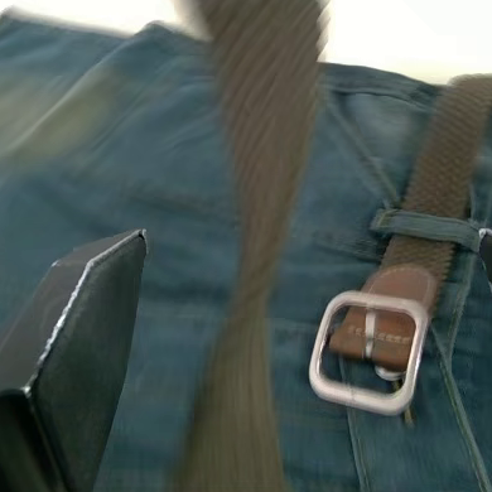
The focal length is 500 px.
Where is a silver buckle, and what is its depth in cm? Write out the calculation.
Position in the image: (338, 392)
Endpoints: (356, 406), (379, 296)
Apparent size = √((379 - 356)² + (406 - 296)²) = 112 px
True size ≈ 4.3 cm
Distance from the camera = focal length × true size / apparent size = 500 × 4.3 / 112 = 19.2 cm
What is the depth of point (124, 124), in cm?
34.4
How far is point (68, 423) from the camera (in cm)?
6.5
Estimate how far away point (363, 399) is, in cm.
18.0
